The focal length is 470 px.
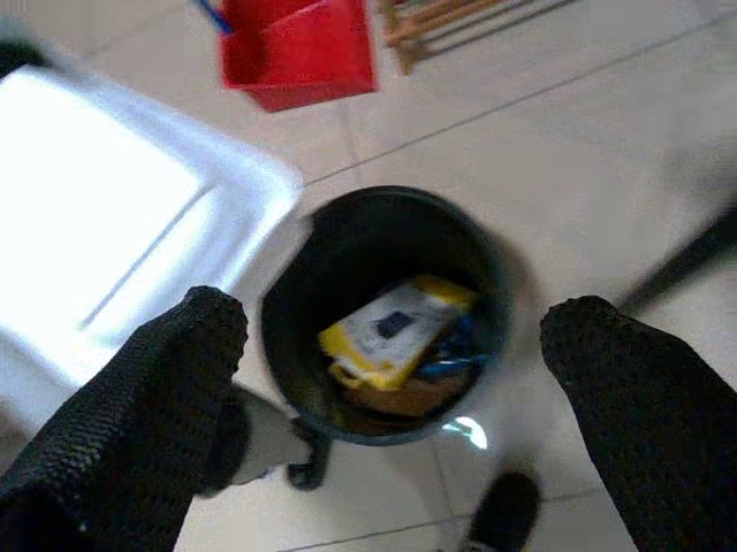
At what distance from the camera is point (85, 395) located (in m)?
0.07

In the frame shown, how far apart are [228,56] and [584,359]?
857 mm

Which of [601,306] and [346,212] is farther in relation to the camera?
[346,212]

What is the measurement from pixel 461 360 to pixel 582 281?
0.647 ft

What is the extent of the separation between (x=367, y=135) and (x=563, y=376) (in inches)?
28.97

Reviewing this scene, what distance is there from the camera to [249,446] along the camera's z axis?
41.4 centimetres

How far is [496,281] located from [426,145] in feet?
1.20

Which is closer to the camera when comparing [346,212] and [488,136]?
[346,212]

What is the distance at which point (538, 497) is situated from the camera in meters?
0.59

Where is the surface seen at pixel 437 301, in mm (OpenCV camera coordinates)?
(90, 41, 630)

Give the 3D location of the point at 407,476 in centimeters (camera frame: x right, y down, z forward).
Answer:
(5.1, 28.5, 64.1)

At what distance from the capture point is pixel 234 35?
2.670ft

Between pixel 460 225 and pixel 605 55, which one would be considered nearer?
pixel 460 225

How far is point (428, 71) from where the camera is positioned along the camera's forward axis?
0.78 metres

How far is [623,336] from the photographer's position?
8.0 centimetres

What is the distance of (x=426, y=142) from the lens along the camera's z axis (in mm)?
752

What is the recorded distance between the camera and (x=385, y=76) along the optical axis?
80.2cm

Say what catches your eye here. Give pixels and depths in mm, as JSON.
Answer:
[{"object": "yellow packet", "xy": [387, 332], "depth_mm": 610}]
